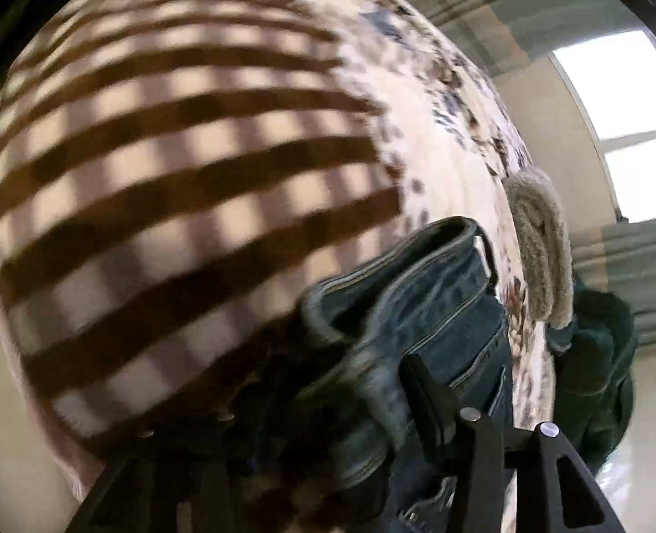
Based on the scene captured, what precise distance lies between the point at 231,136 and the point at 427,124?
8.08 inches

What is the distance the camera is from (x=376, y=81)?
0.190m

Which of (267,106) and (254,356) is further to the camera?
(267,106)

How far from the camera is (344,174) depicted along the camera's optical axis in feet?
0.467

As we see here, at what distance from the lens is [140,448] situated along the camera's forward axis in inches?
2.08

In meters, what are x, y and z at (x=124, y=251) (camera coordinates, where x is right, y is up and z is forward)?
(-0.066, 0.006, 0.072)

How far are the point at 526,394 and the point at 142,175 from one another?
57.8 centimetres

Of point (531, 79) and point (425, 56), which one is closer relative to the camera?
point (425, 56)

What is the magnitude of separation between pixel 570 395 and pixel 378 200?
94.8cm

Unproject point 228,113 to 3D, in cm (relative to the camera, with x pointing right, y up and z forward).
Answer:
(-4.4, 6.8, 10.4)

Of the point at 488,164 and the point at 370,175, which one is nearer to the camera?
the point at 370,175

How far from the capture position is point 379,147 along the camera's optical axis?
17.0 centimetres

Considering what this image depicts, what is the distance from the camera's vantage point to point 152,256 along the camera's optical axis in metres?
0.078

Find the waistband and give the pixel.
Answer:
[411,287]

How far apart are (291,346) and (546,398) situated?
833 mm

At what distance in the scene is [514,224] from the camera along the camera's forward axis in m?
0.398

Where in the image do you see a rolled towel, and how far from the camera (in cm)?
(540, 246), 37.9 cm

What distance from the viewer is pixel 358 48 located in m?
0.187

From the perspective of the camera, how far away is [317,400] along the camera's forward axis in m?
0.085
